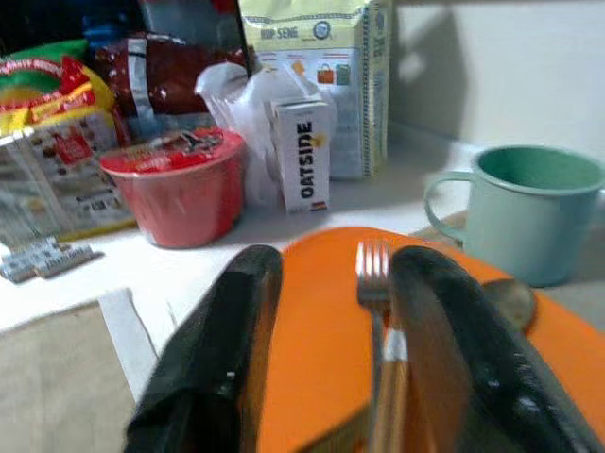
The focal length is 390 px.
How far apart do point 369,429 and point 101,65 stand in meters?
0.45

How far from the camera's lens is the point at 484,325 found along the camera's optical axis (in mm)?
64

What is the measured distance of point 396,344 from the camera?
0.727 ft

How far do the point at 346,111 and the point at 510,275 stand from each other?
0.23 m

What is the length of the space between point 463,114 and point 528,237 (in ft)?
0.71

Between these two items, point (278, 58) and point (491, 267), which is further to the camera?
point (278, 58)

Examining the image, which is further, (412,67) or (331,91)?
(412,67)

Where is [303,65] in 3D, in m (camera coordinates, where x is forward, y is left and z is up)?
(0.399, 0.003, 0.168)

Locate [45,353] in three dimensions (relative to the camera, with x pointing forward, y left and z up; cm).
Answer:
(26.3, 18.1, -8.9)

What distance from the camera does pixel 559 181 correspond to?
0.29 metres

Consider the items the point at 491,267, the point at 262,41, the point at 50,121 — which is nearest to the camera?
the point at 491,267

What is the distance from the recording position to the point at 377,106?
0.41 metres

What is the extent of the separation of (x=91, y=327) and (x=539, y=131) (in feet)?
1.40

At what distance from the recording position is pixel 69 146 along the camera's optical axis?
35.1 centimetres

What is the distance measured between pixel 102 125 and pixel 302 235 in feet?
0.71

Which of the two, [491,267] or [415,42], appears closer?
[491,267]

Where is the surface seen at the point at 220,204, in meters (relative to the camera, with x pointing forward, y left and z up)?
(0.358, 0.080, 0.020)

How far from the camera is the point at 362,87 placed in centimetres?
38.8

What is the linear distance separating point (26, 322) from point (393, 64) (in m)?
0.48

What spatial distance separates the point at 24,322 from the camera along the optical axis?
0.959 feet

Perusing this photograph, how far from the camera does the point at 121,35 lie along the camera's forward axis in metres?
0.46

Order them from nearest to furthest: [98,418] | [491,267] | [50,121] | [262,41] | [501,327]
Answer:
[501,327] → [98,418] → [491,267] → [50,121] → [262,41]

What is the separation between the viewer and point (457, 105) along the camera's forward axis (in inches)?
17.08
